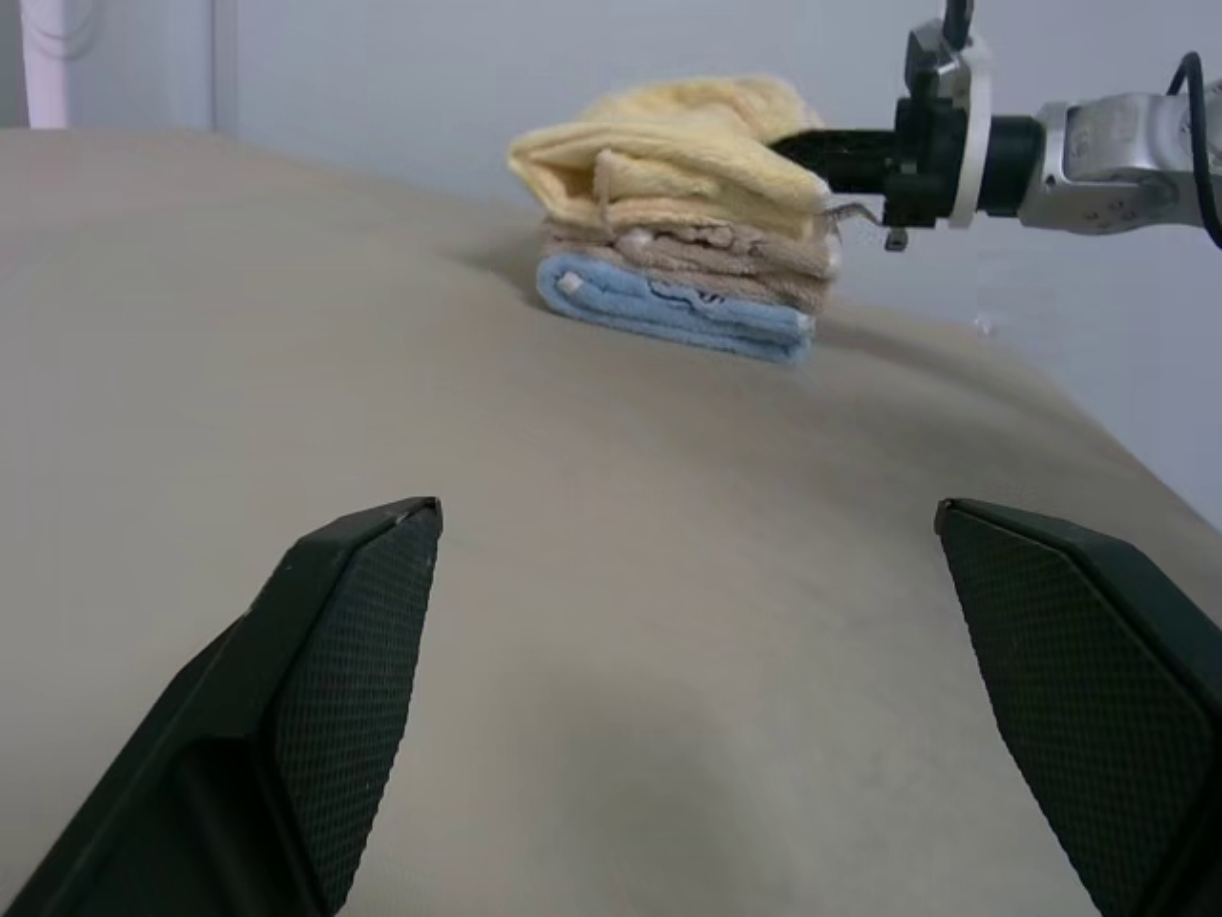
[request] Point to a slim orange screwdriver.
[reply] I can't see the slim orange screwdriver here.
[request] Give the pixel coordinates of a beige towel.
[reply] (709, 249)
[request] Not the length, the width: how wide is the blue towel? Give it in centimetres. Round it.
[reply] roughly 3 cm
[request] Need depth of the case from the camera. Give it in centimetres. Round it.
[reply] I don't see the case anywhere in the frame.
